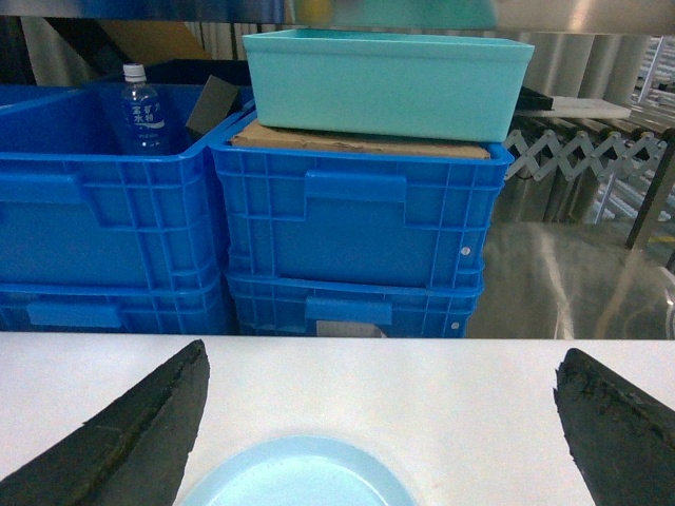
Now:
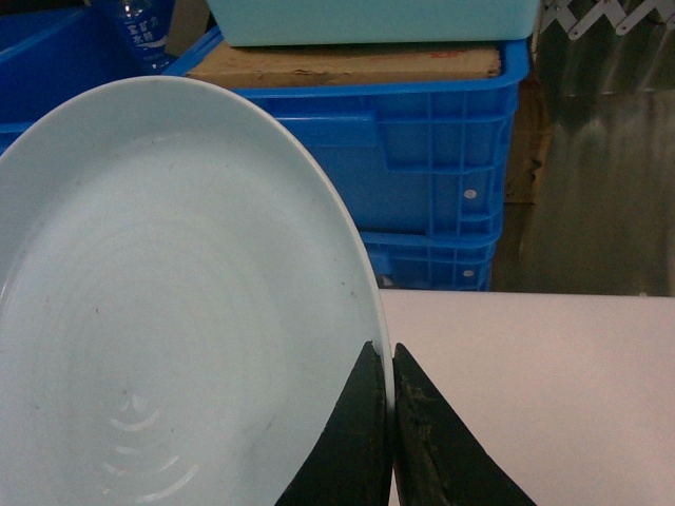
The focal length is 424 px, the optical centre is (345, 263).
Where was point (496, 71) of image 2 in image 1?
[489, 157]
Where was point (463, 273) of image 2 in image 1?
[451, 325]
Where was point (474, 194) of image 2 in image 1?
[468, 251]
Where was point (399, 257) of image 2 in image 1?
[398, 309]
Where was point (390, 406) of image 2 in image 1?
on the gripper
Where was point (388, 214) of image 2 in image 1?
[396, 267]
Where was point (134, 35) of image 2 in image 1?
[136, 114]
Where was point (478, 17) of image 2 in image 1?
[470, 124]
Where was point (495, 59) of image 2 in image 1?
[485, 151]
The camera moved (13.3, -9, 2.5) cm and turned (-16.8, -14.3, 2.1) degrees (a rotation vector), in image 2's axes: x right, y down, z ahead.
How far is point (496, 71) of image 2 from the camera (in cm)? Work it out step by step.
In image 1: (489, 157)
Lens distortion: small
Without the rotation = (489, 157) rotated by (16.8, 14.3, -2.1) degrees = (647, -28)
Shift in x = 647 - 496 = 151 px
Pixels from centre = 647 - 345 = 302 px
Depth = (focal length × move right - pixels from centre × move ahead) / shift = (424 × 13.3 - 302 × 2.5) / 151 = (5639.2 - 755) / 151 = 4884.2 / 151 = 32.3 cm
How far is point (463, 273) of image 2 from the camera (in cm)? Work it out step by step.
In image 1: (451, 325)
Lens distortion: small
Without the rotation = (451, 325) rotated by (16.8, 14.3, -2.1) degrees = (575, 193)
Shift in x = 575 - 463 = 112 px
Pixels from centre = 575 - 345 = 230 px
Depth = (focal length × move right - pixels from centre × move ahead) / shift = (424 × 13.3 - 230 × 2.5) / 112 = (5639.2 - 575) / 112 = 5064.2 / 112 = 45.2 cm
